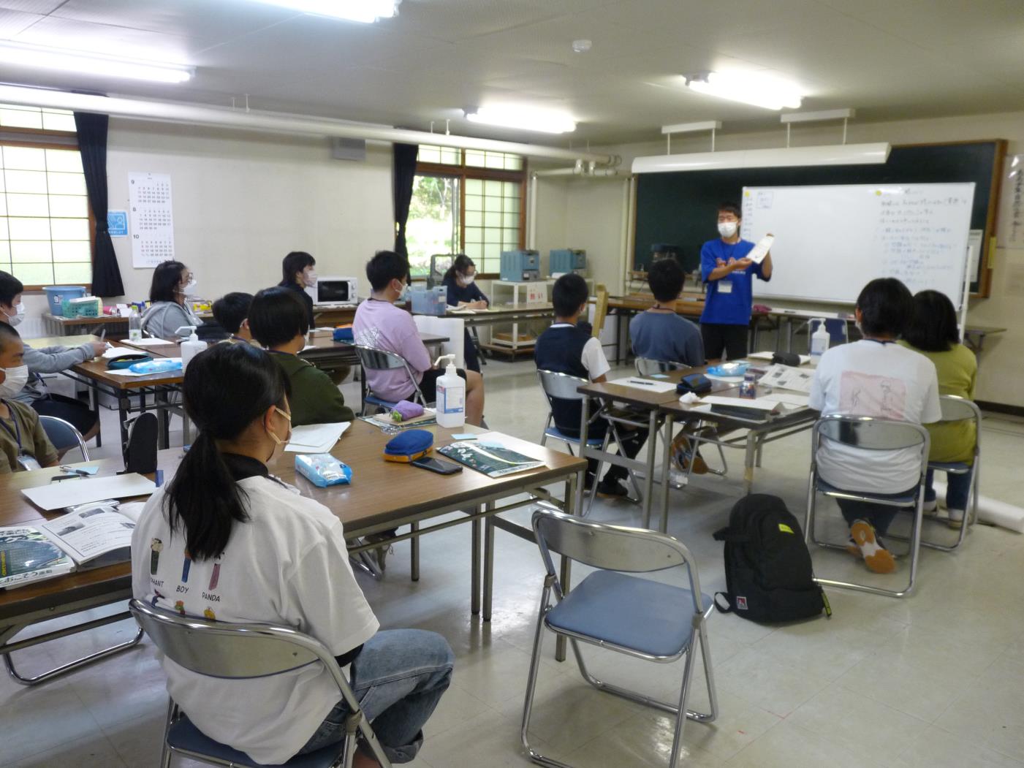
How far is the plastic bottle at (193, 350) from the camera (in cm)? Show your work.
Opposite edges: (182, 367), (207, 343)
Real size ≈ 16.5 cm
Size in the image = √((207 - 182)² + (367 - 343)²) = 35 px
Focal length ≈ 760 px
Distance = focal length × real size / size in the image = 760 × 16.5 / 35 = 358.3 cm
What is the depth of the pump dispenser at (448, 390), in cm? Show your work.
Opposite edges: (450, 354), (450, 427)
Real size ≈ 24.8 cm
Size in the image = 427 - 354 = 73 px
Distance = focal length × real size / size in the image = 760 × 24.8 / 73 = 258.2 cm
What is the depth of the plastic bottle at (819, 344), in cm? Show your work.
Opposite edges: (821, 319), (818, 359)
Real size ≈ 23.1 cm
Size in the image = √((821 - 818)² + (359 - 319)²) = 40 px
Distance = focal length × real size / size in the image = 760 × 23.1 / 40 = 438.9 cm
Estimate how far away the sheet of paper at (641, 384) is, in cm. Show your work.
Opposite edges: (612, 379), (674, 391)
Real size ≈ 29.4 cm
Size in the image = √((674 - 612)² + (391 - 379)²) = 63 px
Distance = focal length × real size / size in the image = 760 × 29.4 / 63 = 354.7 cm
